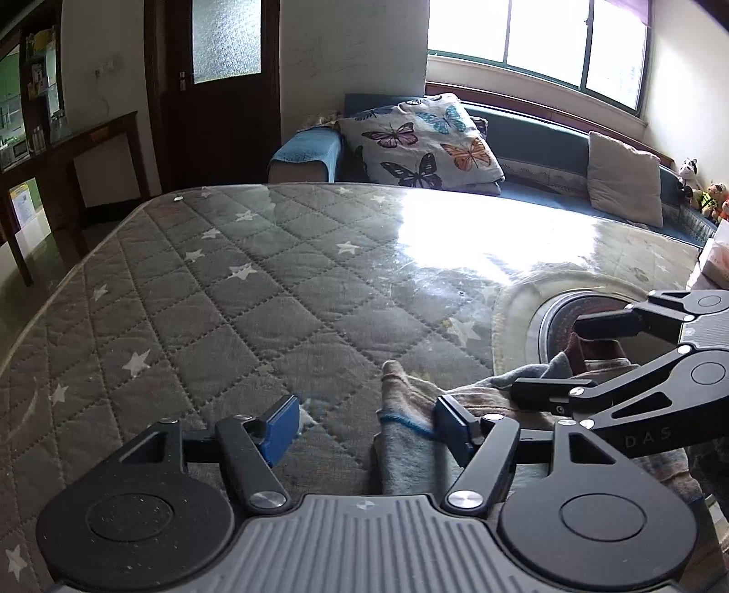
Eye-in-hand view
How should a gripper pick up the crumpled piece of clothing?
Pinch a raised fold of the fabric gently and lift slowly so it doesn't snag.
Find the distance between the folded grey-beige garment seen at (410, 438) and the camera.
0.136 metres.
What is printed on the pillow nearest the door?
Butterflies
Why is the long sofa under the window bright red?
It isn't red; it's blue.
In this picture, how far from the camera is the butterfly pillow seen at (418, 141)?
It's roughly 1.242 metres from the lens.
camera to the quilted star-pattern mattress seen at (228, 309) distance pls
About 0.244 metres from the camera.
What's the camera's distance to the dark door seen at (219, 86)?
Looks like 1.561 metres.
